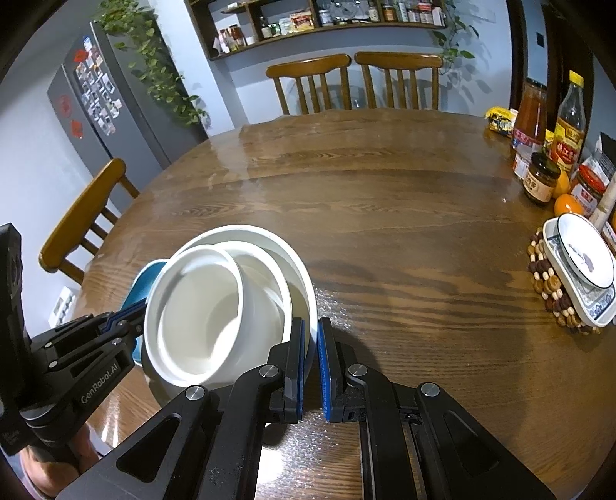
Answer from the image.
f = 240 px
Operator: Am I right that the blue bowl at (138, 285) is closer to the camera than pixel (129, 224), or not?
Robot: yes
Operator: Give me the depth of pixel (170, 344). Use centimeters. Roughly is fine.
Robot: Depth: 13 centimeters.
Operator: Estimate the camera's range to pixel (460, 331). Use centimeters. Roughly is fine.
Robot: I'd estimate 18 centimeters.
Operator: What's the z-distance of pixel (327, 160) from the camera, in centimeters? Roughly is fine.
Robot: Around 39 centimeters.
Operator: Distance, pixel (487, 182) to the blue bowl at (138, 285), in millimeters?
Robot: I'd say 550 millimeters.
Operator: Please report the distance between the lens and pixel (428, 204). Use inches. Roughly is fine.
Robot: I'd say 11 inches.
